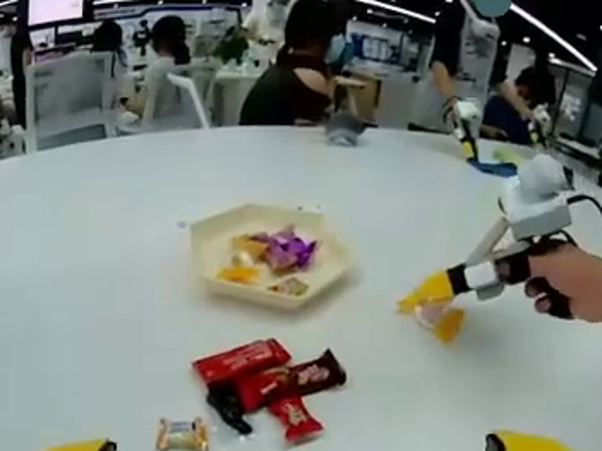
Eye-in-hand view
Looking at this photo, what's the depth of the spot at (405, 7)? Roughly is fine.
4945 millimetres
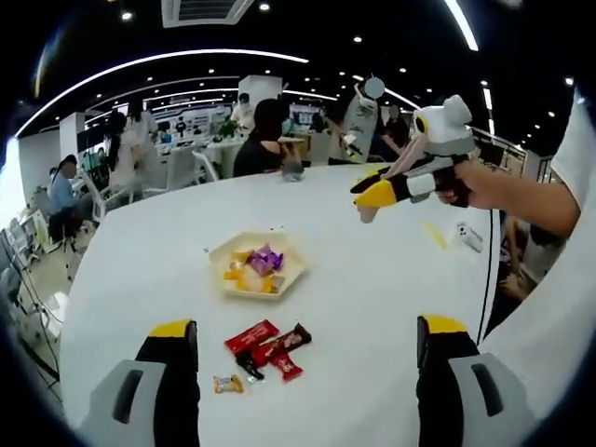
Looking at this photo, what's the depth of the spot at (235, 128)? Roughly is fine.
2688 millimetres
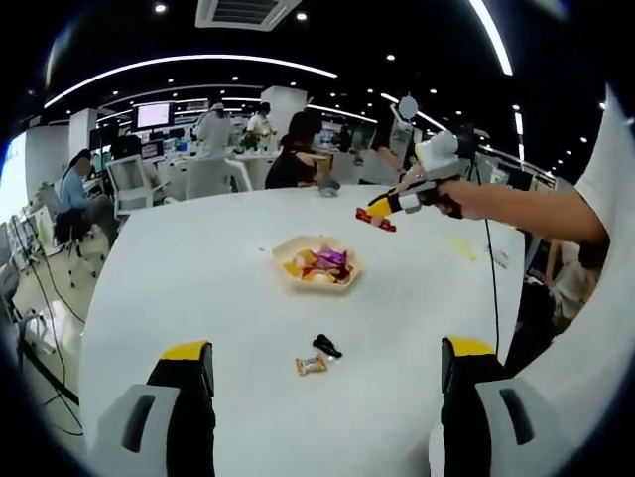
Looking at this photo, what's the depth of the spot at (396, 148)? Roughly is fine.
1392 millimetres
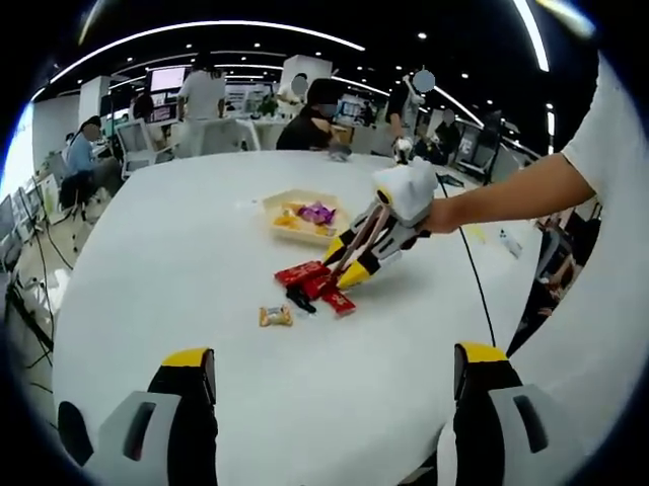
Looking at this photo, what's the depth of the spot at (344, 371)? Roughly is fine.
222 millimetres
